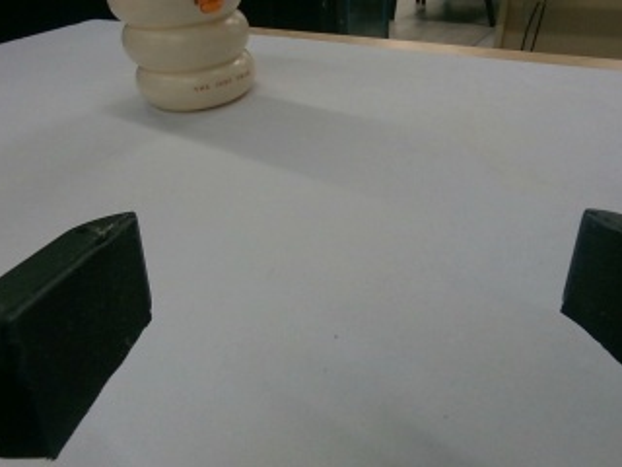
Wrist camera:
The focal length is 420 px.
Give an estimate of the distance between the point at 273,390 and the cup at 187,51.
10.7 in

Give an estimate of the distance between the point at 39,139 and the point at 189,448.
12.0 in

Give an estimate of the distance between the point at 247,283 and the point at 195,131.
6.9 in

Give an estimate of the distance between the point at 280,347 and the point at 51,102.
14.8 in

